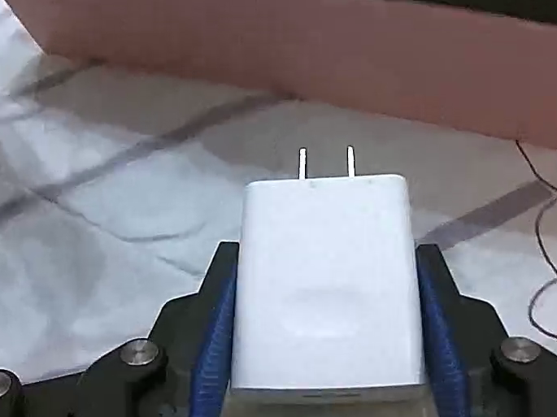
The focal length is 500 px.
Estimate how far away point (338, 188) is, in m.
0.116
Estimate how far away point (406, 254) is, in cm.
10.5
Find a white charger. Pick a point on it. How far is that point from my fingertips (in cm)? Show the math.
Where the fingertips would meet: pixel (330, 272), depth ~ 12.9 cm
White charger: pixel (328, 300), depth ~ 9.9 cm
Forward = object depth - fingertip depth = 9.9 - 12.9 = -3.0 cm
Right of the fingertips ~ -0.1 cm
Down from the fingertips ~ -0.2 cm
Distance = sqrt(forward**2 + right**2 + down**2) = sqrt((-3.0)**2 + (-0.1)**2 + (-0.2)**2) = 3.0 cm
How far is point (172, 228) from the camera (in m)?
0.142
